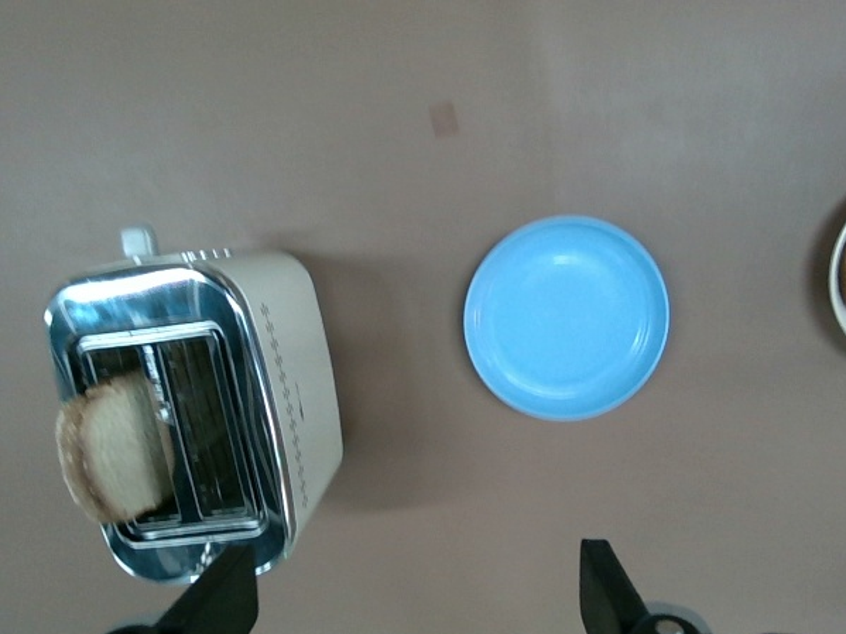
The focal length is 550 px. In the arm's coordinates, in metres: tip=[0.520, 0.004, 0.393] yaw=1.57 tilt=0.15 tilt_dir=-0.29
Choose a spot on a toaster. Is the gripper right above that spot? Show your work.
Toaster: at (221, 325)
Going straight down, the gripper lands at: (462, 317)
Error right in the picture ≈ -0.163 m
Error up in the picture ≈ 0.027 m
Picture right, in the arm's axes = (cos(yaw), sin(yaw)) = (cos(1.57), sin(1.57)) = (0.001, 1.000)
Picture up, in the arm's axes = (-sin(yaw), cos(yaw)) = (-1.000, 0.001)
Move = error right · picture right + error up · picture up = -0.163 · (0.001, 1.000) + 0.027 · (-1.000, 0.001) = (-0.027, -0.163) m
Goal = tip + move = (0.520, 0.004) + (-0.027, -0.163) = (0.493, -0.159) m
Length of the move = √((-0.027)² + (-0.163)²) = 0.165 m
Lined up (within 0.02 m)? 0.165 ≥ 0.02, so no
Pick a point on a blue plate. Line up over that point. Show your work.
Blue plate: at (567, 304)
Going straight down, the gripper lands at: (462, 317)
Error right in the picture ≈ 0.103 m
Error up in the picture ≈ 0.009 m
Picture right, in the arm's axes = (cos(yaw), sin(yaw)) = (cos(1.57), sin(1.57)) = (0.001, 1.000)
Picture up, in the arm's axes = (-sin(yaw), cos(yaw)) = (-1.000, 0.001)
Move = error right · picture right + error up · picture up = 0.103 · (0.001, 1.000) + 0.009 · (-1.000, 0.001) = (-0.009, 0.103) m
Goal = tip + move = (0.520, 0.004) + (-0.009, 0.103) = (0.511, 0.107) m
Length of the move = √((-0.009)² + 0.103²) = 0.103 m
Lined up already (within 0.02 m)? 0.103 ≥ 0.02, so no
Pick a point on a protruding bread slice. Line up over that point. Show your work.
Protruding bread slice: at (115, 451)
Going straight down, the gripper lands at: (462, 317)
Error right in the picture ≈ -0.237 m
Error up in the picture ≈ -0.056 m
Picture right, in the arm's axes = (cos(yaw), sin(yaw)) = (cos(1.57), sin(1.57)) = (0.001, 1.000)
Picture up, in the arm's axes = (-sin(yaw), cos(yaw)) = (-1.000, 0.001)
Move = error right · picture right + error up · picture up = -0.237 · (0.001, 1.000) + (-0.056) · (-1.000, 0.001) = (0.056, -0.237) m
Goal = tip + move = (0.520, 0.004) + (0.056, -0.237) = (0.576, -0.233) m
Length of the move = √(0.056² + (-0.237)²) = 0.244 m
Lined up already (within 0.02 m)? 0.244 ≥ 0.02, so no
